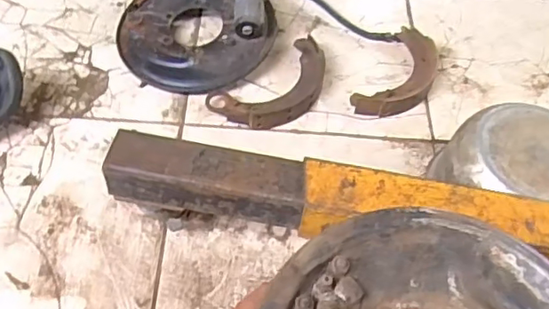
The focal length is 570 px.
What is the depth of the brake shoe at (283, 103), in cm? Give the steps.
Edges: (209, 110), (316, 43)
Real span across the view ~ 21.2 cm
Span in the image = sqrt((316 - 209)**2 + (110 - 43)**2) = 126 px
Distance from the camera = focal length * real span / span in the image = 570 * 21.2 / 126 = 95.9 cm
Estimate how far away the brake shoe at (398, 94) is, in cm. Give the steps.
Edges: (417, 30), (356, 113)
Real span across the view ~ 17.9 cm
Span in the image = sqrt((417 - 356)**2 + (113 - 30)**2) = 103 px
Distance from the camera = focal length * real span / span in the image = 570 * 17.9 / 103 = 99.1 cm
